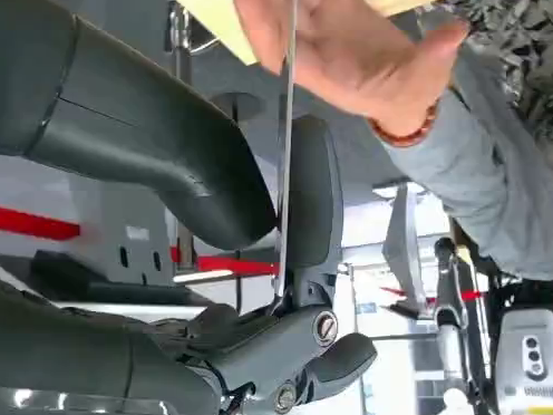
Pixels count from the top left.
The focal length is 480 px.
Q: Using depth, how far is the surface at [98, 205] from the surface at [301, 103]? No need to be exact.
A: 1.50 m
Q: Using depth, how far is the surface at [83, 251] from the surface at [535, 399]? No need to be exact.
A: 1.40 m
Q: Using depth, how far is the surface at [106, 245] from the surface at [102, 214]? No need to be exact.
A: 0.07 m
Q: Which lies at a shorter distance from the camera: the surface at [83, 251] or the surface at [301, 103]?
A: The surface at [83, 251]
Q: What depth does the camera see the surface at [102, 214] at? No need to be exact.
A: 1.06 m
Q: What's the depth of the surface at [155, 50] in this frame? No need to be exact.
A: 1.32 m
Q: depth from camera for the surface at [535, 399]
No need to be exact.
A: 1.47 m
